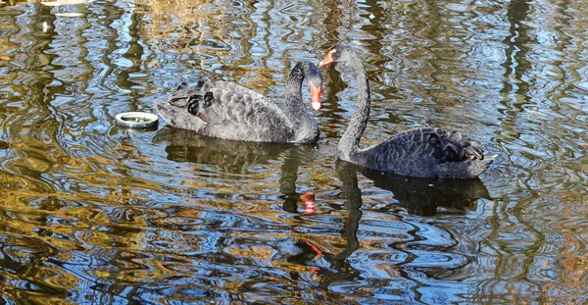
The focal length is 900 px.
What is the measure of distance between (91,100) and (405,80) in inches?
128

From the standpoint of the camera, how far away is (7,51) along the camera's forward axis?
9453 mm

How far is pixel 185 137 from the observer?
772 cm

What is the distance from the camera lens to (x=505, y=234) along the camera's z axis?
5730mm

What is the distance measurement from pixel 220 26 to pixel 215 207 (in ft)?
18.8

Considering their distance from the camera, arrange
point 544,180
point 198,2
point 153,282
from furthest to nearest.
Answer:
point 198,2 > point 544,180 > point 153,282

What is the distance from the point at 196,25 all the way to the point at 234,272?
6.79m

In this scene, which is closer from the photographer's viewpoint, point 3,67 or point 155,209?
point 155,209

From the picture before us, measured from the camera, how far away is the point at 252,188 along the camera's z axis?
642 cm

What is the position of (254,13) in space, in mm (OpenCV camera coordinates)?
(-534, -1874, 12086)

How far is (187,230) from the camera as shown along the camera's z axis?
5.52 m

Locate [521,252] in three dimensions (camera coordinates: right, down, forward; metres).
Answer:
(1.38, 0.61, 5.45)

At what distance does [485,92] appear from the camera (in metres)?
9.06

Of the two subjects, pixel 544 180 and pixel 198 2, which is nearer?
pixel 544 180

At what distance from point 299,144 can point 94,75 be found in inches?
99.6

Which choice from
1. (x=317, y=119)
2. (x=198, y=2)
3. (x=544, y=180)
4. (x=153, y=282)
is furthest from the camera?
(x=198, y=2)

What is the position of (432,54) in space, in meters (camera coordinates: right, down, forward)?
(1.62, -1.14, 10.47)

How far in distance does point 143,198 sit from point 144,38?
188 inches

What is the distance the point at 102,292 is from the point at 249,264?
2.79ft

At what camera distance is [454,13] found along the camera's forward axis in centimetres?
1281

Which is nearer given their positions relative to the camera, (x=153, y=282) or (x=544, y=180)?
(x=153, y=282)

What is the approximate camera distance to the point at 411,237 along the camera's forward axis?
18.5ft

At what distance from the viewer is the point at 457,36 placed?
1141cm
